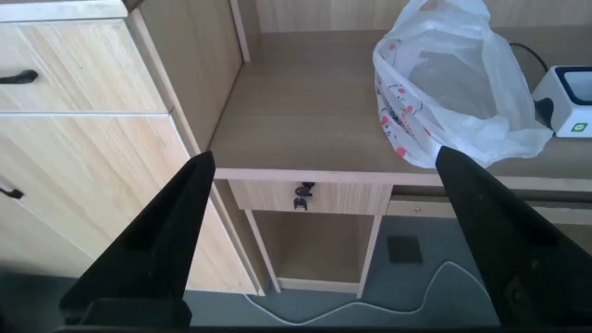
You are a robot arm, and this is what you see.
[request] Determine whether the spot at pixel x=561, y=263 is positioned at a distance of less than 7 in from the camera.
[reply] Yes
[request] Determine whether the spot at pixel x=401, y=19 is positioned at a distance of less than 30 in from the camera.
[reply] Yes
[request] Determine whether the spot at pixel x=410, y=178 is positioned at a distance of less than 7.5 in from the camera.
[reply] No
